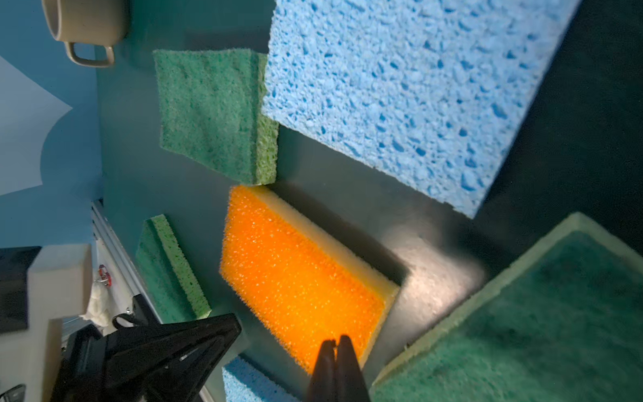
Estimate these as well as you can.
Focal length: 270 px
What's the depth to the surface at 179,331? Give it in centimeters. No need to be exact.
Around 17 centimeters.

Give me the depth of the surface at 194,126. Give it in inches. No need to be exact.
That's 8 inches.

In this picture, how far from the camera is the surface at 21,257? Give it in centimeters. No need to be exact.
It's about 12 centimeters away.

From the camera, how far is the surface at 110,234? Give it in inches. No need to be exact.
I'd estimate 18 inches.

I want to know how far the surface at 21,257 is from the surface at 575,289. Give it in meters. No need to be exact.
They're about 0.21 meters apart.

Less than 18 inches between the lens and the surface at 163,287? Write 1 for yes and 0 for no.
1

